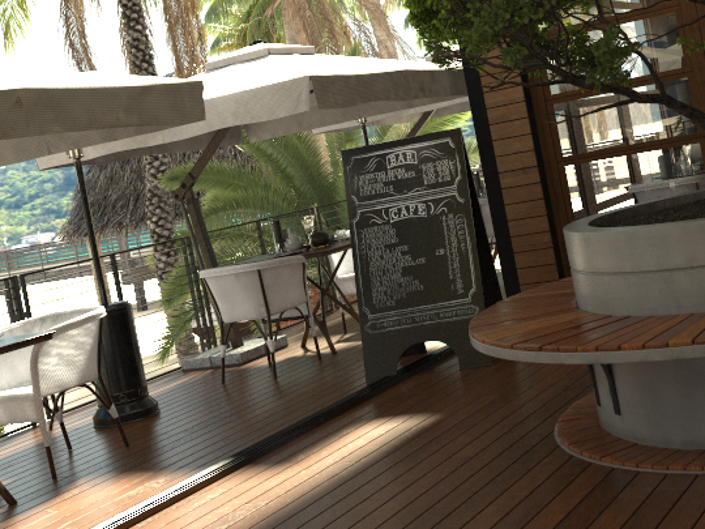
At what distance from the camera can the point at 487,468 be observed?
4.65 metres

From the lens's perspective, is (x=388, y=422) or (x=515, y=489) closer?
(x=515, y=489)

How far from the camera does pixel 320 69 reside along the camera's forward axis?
7.39m

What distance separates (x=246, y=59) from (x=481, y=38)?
4570 millimetres

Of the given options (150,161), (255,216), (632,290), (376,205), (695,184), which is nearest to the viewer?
(632,290)

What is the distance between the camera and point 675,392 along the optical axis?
4.24m

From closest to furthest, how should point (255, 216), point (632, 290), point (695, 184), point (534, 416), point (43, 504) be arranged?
point (632, 290)
point (534, 416)
point (43, 504)
point (695, 184)
point (255, 216)

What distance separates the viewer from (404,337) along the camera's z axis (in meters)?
6.91

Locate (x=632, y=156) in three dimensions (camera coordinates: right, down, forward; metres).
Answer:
(1.94, -0.74, 7.86)

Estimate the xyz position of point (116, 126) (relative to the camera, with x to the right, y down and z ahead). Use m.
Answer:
(-1.11, -0.66, 5.58)

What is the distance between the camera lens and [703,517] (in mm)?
3582

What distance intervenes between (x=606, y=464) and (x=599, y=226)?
1131mm

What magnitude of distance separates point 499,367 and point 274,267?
1.91m

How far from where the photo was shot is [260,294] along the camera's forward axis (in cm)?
783

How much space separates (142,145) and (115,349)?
1356mm

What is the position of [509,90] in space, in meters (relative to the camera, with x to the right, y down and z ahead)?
(1.11, -1.23, 8.10)

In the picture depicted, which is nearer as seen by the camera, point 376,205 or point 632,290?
point 632,290

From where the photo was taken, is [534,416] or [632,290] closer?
[632,290]

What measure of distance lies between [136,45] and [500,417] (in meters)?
11.2

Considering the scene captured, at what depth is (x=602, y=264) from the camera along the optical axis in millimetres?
4419

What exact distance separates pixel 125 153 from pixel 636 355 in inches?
237

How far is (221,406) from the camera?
723 centimetres

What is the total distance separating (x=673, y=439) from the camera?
4290 millimetres
